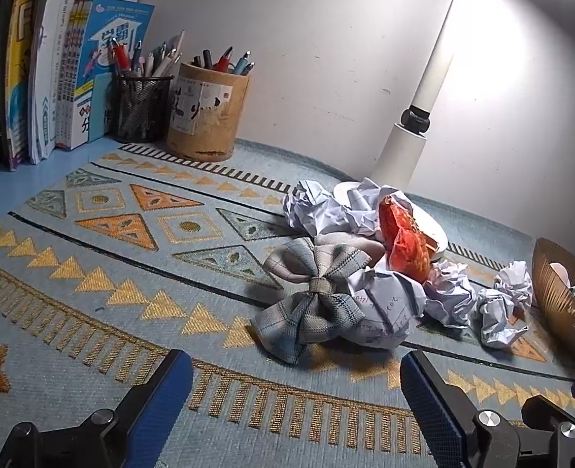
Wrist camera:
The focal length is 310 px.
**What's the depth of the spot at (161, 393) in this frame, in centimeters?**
The camera is 7.9 cm from the spot at (161, 393).

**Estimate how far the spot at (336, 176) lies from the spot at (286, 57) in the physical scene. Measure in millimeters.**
They're about 192 mm apart.

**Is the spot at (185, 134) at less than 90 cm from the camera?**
yes

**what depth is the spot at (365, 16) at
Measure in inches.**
About 13.5 in.

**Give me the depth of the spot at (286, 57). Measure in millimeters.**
Depth: 390 mm.

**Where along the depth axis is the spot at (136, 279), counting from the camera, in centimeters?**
19.3 cm.

